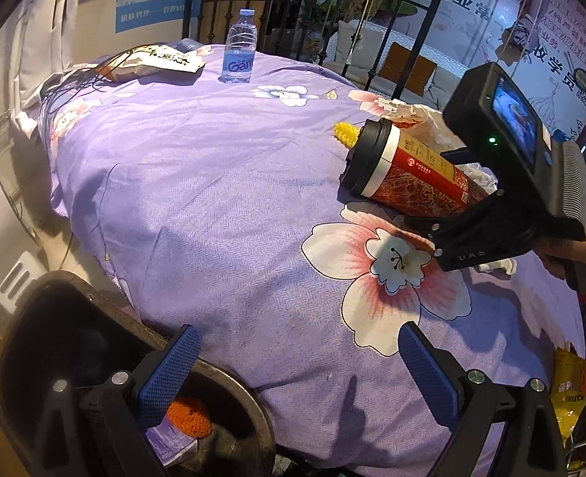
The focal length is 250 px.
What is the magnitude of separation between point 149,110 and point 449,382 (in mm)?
441

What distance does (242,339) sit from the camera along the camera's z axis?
161mm

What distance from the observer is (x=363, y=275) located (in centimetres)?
18.0

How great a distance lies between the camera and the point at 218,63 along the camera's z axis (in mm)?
519

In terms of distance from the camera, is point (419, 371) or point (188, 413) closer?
point (419, 371)

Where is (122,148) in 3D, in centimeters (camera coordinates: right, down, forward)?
(-20.2, -11.1, 23.3)

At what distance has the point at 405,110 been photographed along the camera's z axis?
0.247 m

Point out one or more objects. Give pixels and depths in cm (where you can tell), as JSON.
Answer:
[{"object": "purple floral cloth", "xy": [226, 210], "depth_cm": 20.0}, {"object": "black metal railing", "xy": [419, 41]}, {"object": "water bottle", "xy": [240, 48]}, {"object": "yellow snack packet", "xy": [568, 393]}, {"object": "dark bin", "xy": [234, 451], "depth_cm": 14.4}]

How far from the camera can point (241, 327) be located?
162mm

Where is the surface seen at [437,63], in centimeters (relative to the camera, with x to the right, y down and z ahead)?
(99.1, -126.1, 122.0)

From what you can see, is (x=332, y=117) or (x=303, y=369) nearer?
(x=303, y=369)

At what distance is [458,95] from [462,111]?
1.2cm

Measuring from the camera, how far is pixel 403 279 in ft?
0.619

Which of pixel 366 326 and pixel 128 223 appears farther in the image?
pixel 128 223

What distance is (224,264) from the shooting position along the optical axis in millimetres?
176

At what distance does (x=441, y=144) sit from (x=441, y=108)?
1388 millimetres

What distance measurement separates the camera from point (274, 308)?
6.38 inches

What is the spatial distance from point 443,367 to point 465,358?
0.409ft
